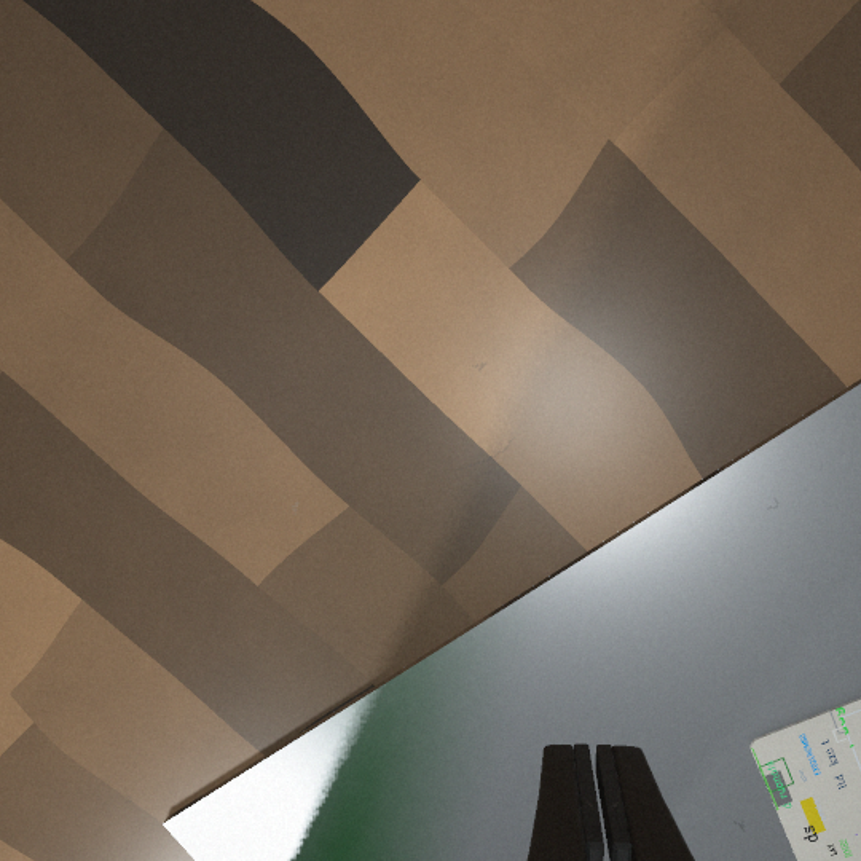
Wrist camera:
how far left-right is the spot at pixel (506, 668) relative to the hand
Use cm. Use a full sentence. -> With respect to the gripper tips, the lateral displacement of the spot at pixel (506, 668) is 1.4 cm left.
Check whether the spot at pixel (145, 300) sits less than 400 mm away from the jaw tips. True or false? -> True.
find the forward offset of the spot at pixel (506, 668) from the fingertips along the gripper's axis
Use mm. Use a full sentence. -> For the fingertips to be even with the spot at pixel (506, 668), the arm must advance 93 mm.
